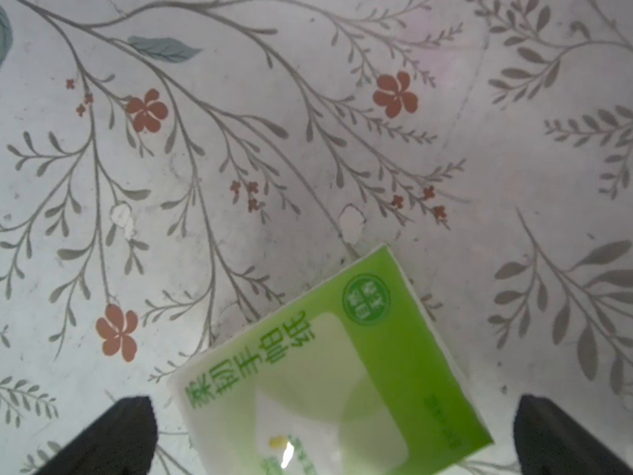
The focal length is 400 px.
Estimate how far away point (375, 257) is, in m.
0.107
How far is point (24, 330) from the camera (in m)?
0.152
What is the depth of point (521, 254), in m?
0.123
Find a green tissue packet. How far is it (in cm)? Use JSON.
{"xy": [328, 412], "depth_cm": 10.5}
